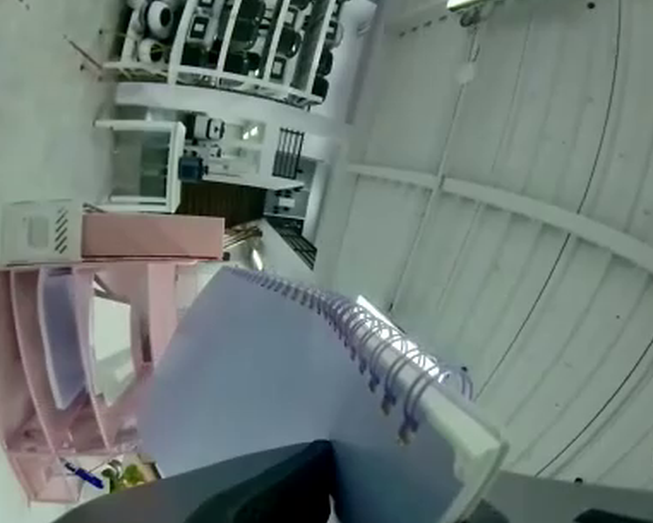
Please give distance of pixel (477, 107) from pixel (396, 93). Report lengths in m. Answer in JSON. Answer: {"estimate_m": 1.24}
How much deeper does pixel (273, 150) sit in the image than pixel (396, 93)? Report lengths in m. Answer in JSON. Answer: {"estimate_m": 4.76}
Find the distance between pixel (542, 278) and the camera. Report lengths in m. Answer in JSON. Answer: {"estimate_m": 1.37}
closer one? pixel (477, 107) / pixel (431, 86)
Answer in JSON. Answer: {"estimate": "pixel (477, 107)"}
